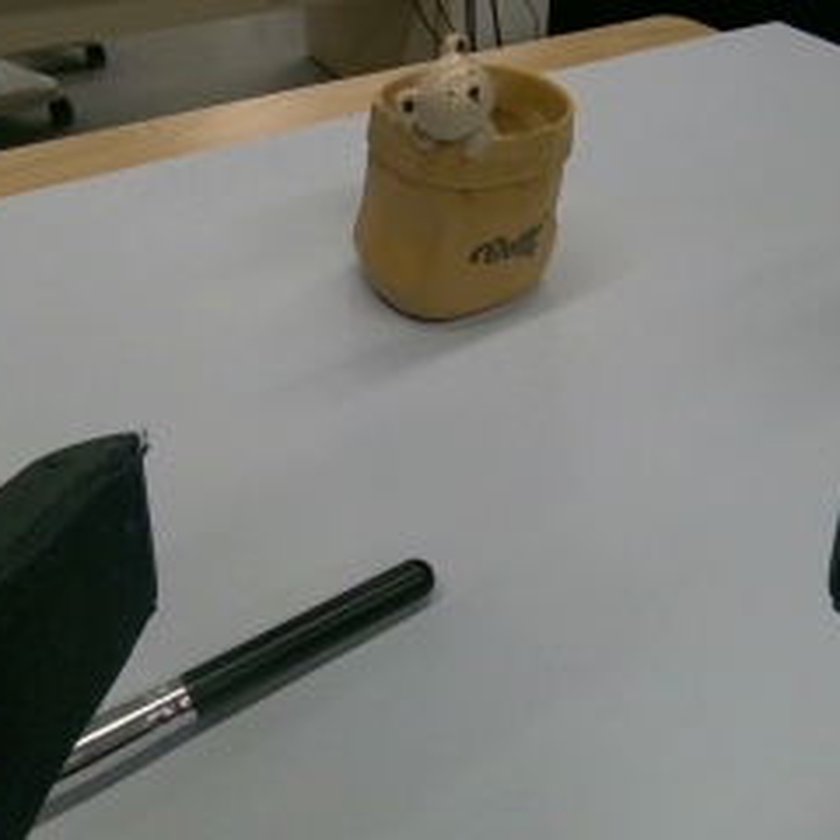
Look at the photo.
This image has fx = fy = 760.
How wide does the hand have to open to take the pot?
Answer: About 7.6 centimeters
